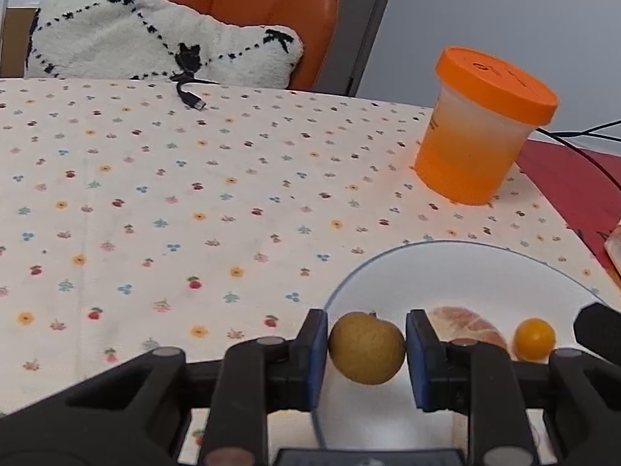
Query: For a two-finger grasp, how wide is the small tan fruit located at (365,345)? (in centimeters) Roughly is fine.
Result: 2
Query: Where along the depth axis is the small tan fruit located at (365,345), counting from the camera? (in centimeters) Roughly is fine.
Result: 13
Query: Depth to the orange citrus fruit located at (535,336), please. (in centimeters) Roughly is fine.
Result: 24
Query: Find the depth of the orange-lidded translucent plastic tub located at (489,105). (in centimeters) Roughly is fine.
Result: 33
